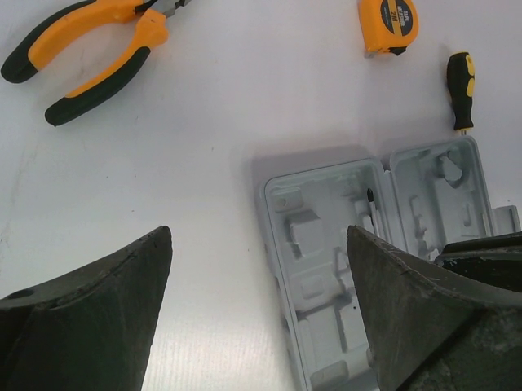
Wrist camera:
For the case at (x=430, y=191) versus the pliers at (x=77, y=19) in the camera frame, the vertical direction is down.
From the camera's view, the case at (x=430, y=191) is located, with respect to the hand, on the right.
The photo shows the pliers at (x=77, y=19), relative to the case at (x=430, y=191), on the left.
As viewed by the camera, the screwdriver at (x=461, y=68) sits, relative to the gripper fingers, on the right.
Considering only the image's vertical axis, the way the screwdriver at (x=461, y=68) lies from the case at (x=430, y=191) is up.
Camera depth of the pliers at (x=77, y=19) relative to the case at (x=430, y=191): closer.
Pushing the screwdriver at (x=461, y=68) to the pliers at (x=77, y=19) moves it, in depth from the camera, closer
